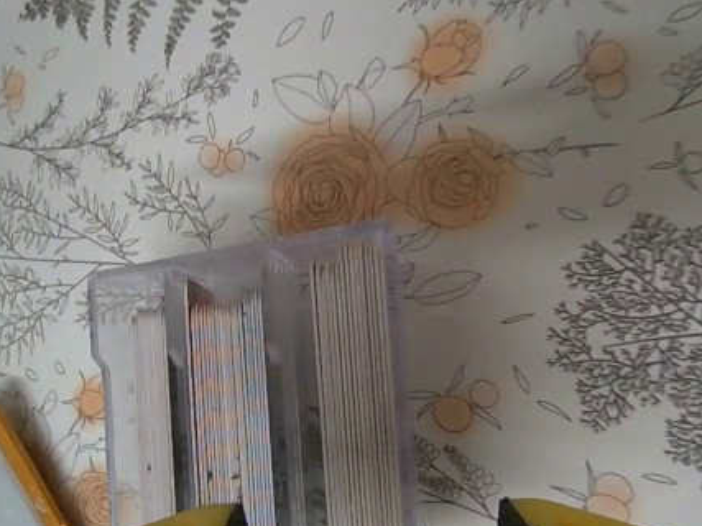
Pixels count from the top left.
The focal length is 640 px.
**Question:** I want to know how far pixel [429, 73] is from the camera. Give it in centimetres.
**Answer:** About 19 cm.

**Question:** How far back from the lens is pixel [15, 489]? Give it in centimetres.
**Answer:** About 24 cm.

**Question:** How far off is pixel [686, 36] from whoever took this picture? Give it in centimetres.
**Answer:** About 17 cm.

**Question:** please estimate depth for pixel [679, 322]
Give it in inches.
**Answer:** About 6 in.

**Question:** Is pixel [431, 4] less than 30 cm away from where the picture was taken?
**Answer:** Yes.

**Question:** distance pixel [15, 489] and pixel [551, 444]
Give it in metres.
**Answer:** About 0.19 m.

